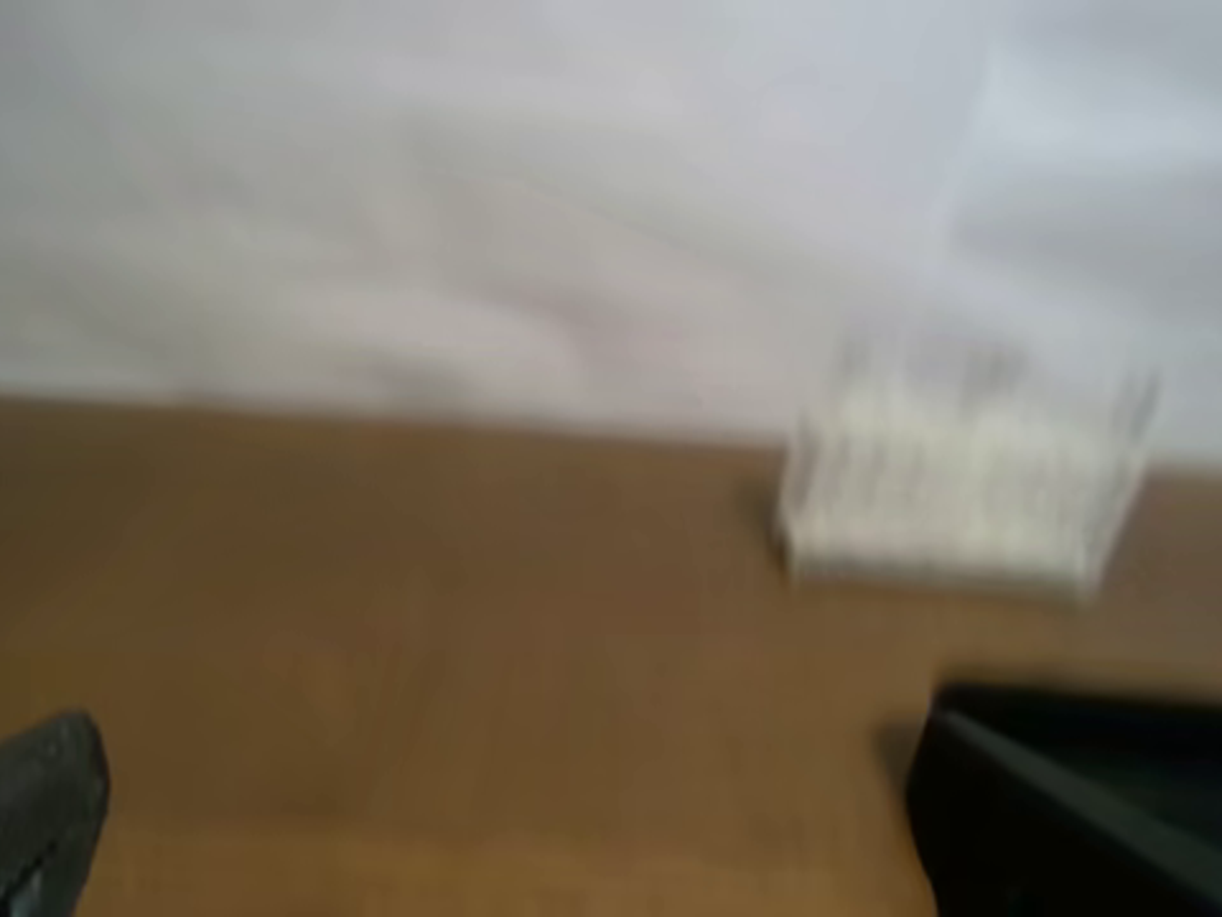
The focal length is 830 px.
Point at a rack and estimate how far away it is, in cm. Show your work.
Location: (958, 480)
Endpoints: (791, 456), (1139, 482)
Size in pixels = √((1139 − 791)² + (482 − 456)²) = 349 px
Real size ≈ 18.4 cm
Distance = focal length × real size / size in pixels = 830 × 18.4 / 349 = 43.8 cm
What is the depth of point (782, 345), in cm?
61.5
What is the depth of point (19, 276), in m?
0.620
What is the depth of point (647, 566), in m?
0.483
